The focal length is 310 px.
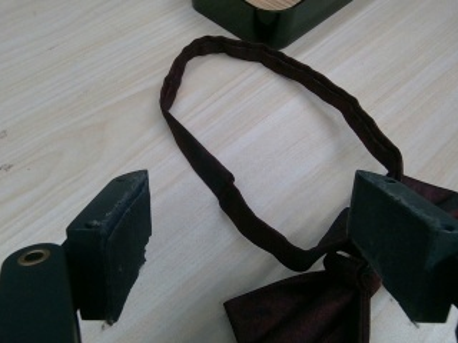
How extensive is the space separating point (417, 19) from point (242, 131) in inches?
6.71

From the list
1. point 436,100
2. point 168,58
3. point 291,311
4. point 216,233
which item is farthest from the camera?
point 168,58

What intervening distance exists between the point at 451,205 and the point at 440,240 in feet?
0.286

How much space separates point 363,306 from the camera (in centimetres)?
11.9

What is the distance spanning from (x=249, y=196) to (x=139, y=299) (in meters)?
0.072

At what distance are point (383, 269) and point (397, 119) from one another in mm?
131

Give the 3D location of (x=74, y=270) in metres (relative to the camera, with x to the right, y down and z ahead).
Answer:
(-0.034, 0.022, 0.068)

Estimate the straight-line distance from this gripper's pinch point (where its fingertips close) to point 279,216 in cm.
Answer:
5.0

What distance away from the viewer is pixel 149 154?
0.579 feet

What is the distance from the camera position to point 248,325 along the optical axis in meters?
0.124

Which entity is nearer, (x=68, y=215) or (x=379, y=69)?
(x=68, y=215)

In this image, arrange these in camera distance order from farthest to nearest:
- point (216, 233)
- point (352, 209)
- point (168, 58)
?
point (168, 58)
point (216, 233)
point (352, 209)

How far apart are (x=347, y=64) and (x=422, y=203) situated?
6.27 inches

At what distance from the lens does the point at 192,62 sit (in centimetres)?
21.5

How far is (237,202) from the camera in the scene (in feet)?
0.516

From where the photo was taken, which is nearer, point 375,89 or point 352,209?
point 352,209

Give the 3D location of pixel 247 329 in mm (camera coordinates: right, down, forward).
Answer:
(7, 63, 123)

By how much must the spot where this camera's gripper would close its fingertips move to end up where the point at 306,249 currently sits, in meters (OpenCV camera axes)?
(0.029, 0.030, 0.034)

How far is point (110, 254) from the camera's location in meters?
0.069

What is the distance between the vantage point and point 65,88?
0.205m

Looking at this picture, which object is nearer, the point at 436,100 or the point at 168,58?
the point at 436,100

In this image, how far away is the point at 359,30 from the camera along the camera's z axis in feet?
0.752

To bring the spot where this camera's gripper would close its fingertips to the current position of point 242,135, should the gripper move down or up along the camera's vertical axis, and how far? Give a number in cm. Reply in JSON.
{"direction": "up", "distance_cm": 2.8}

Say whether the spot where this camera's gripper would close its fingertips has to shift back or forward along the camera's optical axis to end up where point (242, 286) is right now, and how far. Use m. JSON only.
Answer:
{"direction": "forward", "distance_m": 0.027}

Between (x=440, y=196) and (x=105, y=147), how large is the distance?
0.174m

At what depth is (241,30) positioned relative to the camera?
22.0cm

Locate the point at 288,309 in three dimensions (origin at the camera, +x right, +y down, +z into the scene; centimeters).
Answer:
(2.4, 5.7, 12.8)
